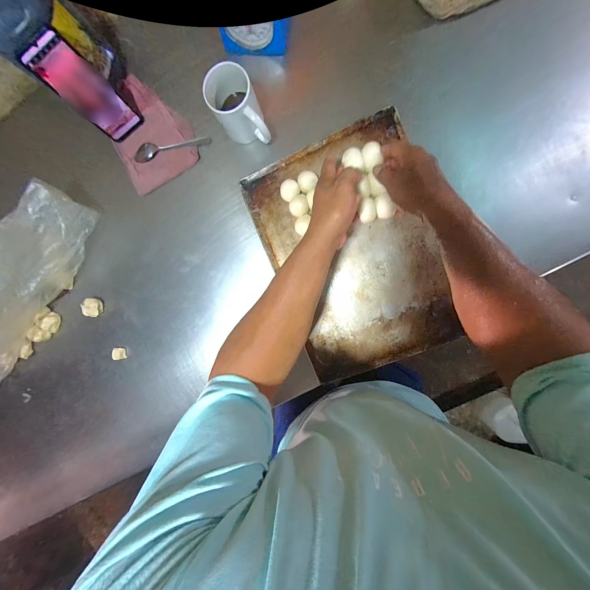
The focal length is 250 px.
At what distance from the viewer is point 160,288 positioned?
1.838 feet

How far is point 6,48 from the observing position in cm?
39.0

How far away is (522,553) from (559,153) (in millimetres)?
614

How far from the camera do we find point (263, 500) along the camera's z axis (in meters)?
0.192

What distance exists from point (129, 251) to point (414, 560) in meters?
0.647

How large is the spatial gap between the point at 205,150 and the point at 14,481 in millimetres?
1060

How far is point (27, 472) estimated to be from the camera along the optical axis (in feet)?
2.424

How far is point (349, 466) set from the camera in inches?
9.73

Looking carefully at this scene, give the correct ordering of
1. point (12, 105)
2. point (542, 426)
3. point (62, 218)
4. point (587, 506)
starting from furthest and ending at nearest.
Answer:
point (12, 105), point (62, 218), point (542, 426), point (587, 506)

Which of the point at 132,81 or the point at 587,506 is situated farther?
the point at 132,81

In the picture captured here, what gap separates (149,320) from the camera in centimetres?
57.5

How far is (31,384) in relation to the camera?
639 mm

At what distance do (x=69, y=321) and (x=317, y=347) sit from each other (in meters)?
0.589

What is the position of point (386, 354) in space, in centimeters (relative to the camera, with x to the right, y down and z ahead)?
(18.4, 11.9, 51.1)

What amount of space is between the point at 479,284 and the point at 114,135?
709 mm

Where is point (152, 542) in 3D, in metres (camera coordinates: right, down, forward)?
(-0.088, 0.153, 0.157)

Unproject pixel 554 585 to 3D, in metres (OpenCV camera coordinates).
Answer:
(0.142, 0.159, 0.139)

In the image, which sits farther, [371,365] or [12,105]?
[12,105]

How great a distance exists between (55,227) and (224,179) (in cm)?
34.1

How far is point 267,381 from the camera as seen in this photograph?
0.319 meters

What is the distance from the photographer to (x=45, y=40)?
1.293ft

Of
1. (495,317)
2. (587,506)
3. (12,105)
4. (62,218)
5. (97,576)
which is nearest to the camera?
(97,576)
